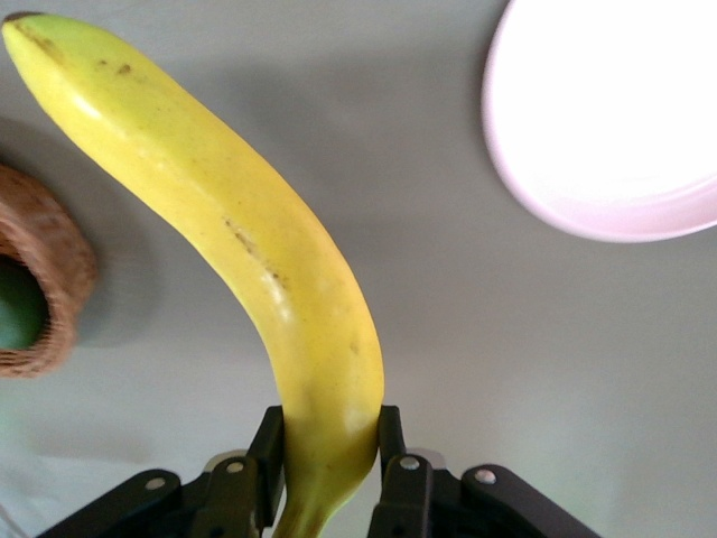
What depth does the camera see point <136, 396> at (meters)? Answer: 0.514 m
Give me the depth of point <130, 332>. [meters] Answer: 0.458 m
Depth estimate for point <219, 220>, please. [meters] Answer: 0.126 m
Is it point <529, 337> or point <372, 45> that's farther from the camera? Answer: point <529, 337>
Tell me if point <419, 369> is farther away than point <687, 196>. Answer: yes
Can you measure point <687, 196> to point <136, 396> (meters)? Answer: 0.570 m
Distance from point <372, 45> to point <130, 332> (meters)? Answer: 0.375 m
